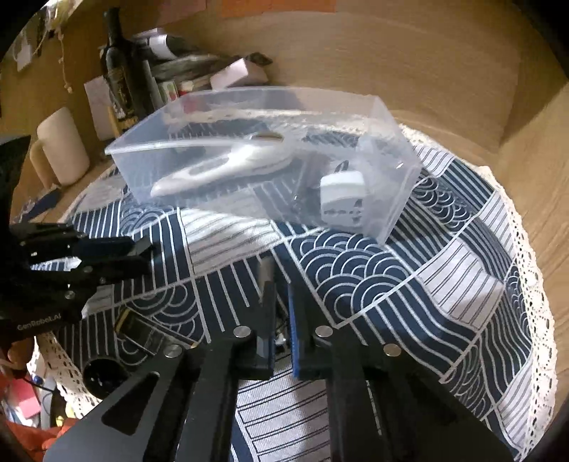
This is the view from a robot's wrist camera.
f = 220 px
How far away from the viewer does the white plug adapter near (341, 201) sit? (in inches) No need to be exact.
The depth is 6 inches.
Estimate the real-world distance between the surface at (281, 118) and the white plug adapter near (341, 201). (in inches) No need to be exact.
The distance is about 8 inches.
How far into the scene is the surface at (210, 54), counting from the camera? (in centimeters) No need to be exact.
About 28 centimeters from the camera.
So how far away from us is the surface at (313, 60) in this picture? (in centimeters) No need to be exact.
Around 27 centimeters.
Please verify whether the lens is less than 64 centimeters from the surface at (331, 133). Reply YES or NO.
YES
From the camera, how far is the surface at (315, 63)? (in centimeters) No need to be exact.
27 centimeters from the camera.
